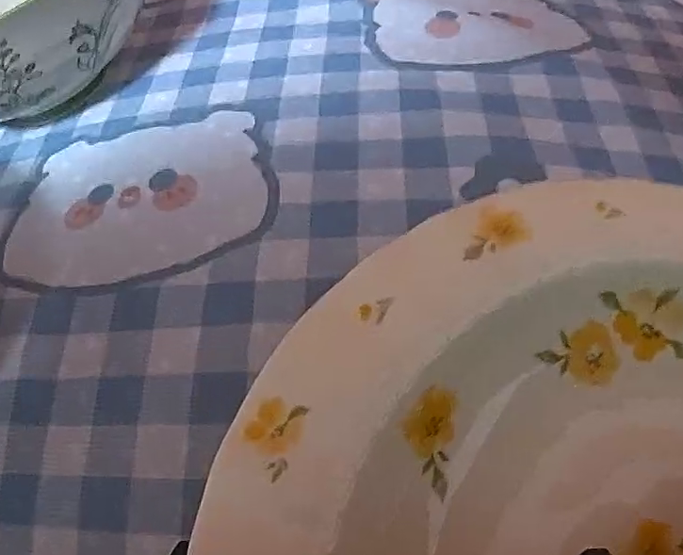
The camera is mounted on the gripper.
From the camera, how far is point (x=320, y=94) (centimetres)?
Close to 21.6 cm.
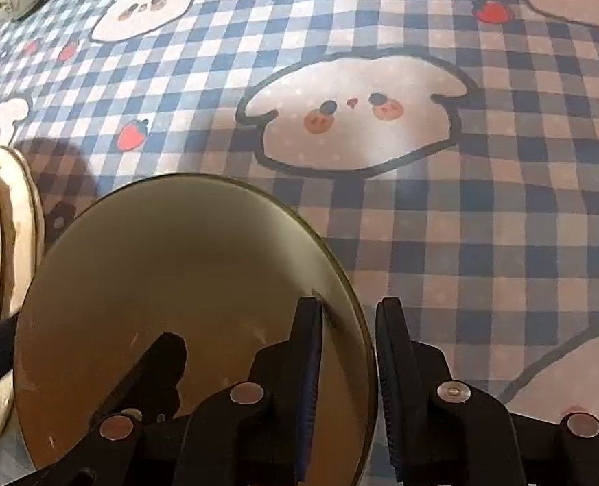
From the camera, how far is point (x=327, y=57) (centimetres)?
Close to 22.4 cm.
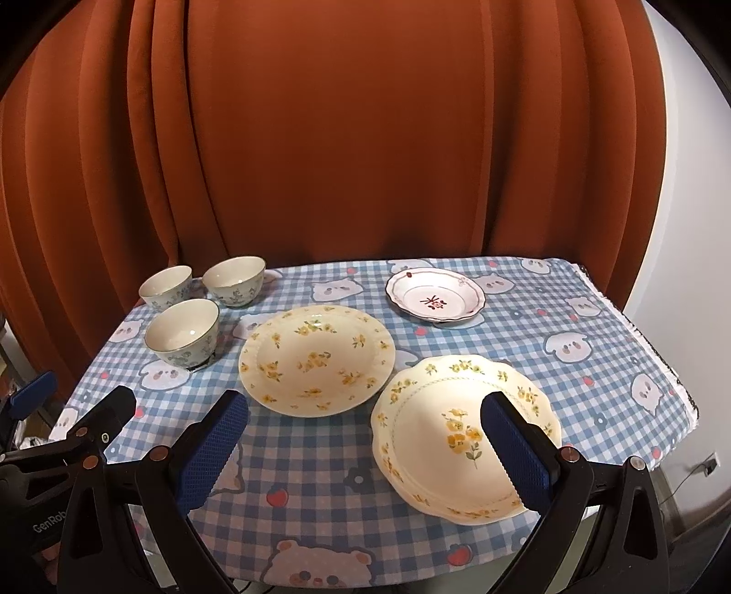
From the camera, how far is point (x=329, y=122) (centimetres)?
Close to 44.4 cm.
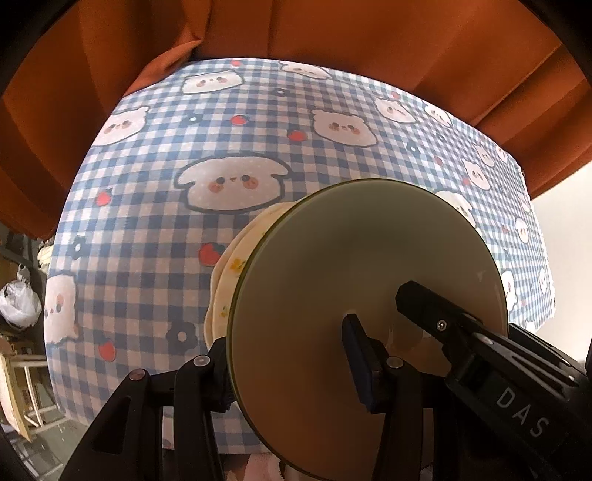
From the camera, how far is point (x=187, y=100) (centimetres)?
Close to 24.7 cm.
